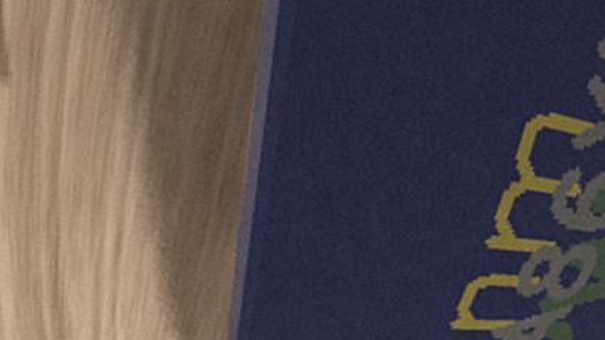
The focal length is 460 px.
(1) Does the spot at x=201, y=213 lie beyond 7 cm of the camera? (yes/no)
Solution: yes
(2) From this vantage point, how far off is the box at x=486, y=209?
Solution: 2.8 cm
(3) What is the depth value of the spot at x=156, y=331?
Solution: 14.6 cm
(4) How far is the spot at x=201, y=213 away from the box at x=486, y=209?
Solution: 10.9 cm
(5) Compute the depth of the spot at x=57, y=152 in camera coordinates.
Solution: 11.7 cm
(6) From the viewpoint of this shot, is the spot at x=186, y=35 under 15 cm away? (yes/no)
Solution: yes
